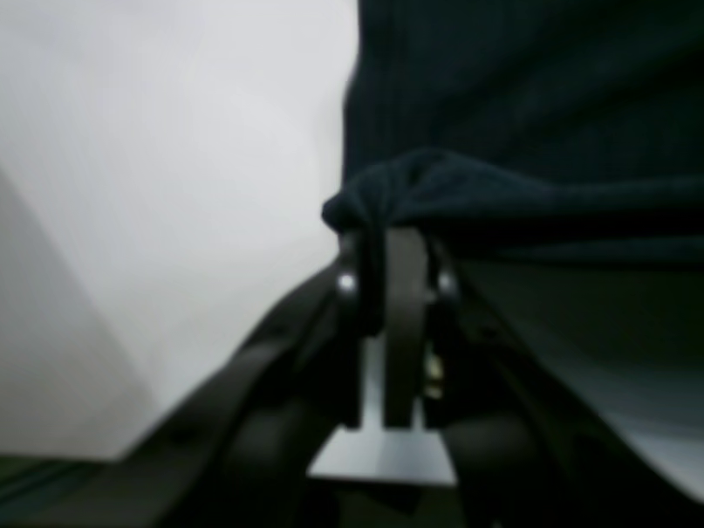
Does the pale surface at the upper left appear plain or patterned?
It appears plain.

is the point at x=307, y=195 more distant from the lens than the point at x=187, y=464
yes

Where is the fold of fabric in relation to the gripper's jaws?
The fold of fabric is at the tips of the gripper's jaws.

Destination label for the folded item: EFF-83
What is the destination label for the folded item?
EFF-83

Estimate depth: the point at x=105, y=188. Give it in inches.
about 9.1 inches

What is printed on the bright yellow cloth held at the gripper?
The cloth is dark, not yellow.

